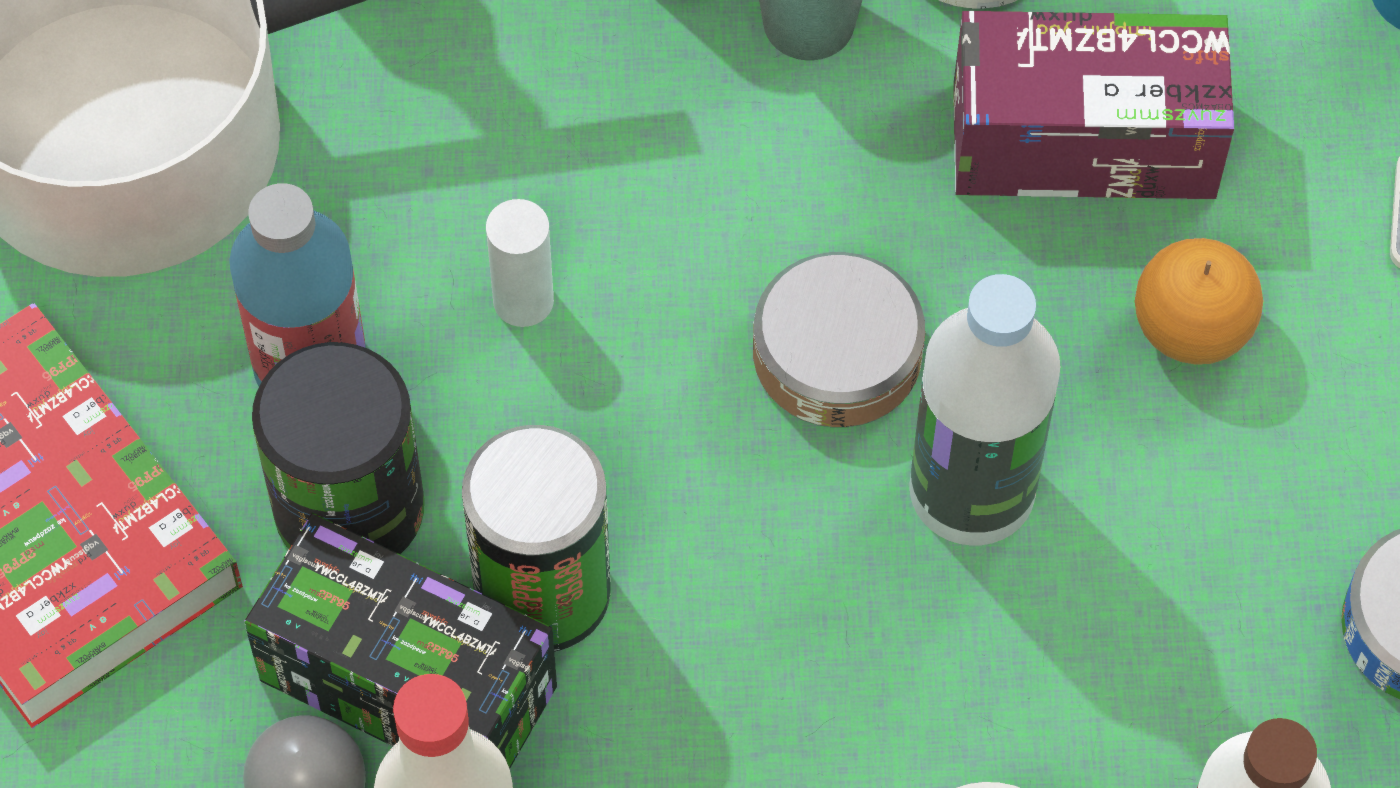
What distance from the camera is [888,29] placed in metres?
1.93

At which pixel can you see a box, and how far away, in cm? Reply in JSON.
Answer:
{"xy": [393, 632], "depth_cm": 169.4}

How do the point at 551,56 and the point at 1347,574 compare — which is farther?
the point at 551,56

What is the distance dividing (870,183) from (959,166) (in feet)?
0.17

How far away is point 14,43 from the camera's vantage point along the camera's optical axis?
191.8 cm

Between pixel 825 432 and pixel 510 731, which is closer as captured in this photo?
pixel 510 731

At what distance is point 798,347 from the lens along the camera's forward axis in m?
1.81

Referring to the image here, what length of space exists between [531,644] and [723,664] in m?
0.12

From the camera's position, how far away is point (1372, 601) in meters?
1.74

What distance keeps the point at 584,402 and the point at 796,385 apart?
11.0 cm

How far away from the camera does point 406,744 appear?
4.965 ft

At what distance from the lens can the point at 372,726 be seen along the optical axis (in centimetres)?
173.5

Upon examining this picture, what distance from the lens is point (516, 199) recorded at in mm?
1797

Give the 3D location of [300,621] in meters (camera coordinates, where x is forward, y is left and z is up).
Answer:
(1.696, 0.185, -0.105)

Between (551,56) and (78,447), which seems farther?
(551,56)

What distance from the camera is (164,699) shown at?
5.764 feet

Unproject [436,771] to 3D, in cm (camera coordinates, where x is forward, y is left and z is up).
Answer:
(153.0, 11.0, -15.8)

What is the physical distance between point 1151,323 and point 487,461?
0.35 meters
